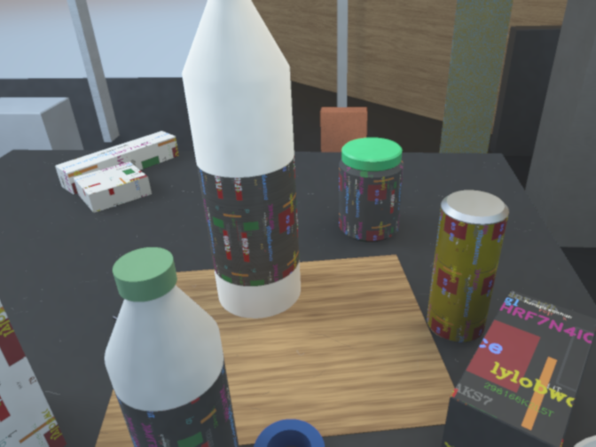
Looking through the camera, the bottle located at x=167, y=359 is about 25 centimeters away.
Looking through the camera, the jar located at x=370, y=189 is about 55 centimeters away.
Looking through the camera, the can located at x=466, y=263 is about 39 centimeters away.
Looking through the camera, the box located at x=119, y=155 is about 77 centimeters away.
